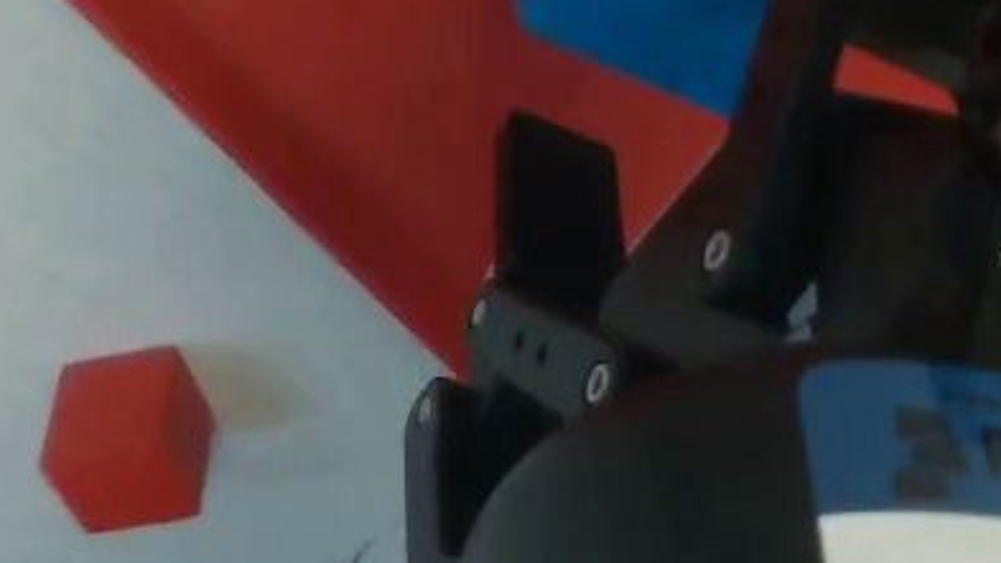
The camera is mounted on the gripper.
narrower than 6 centimetres, the small red block located at (128, 434)? Reply YES or NO.
Answer: YES.
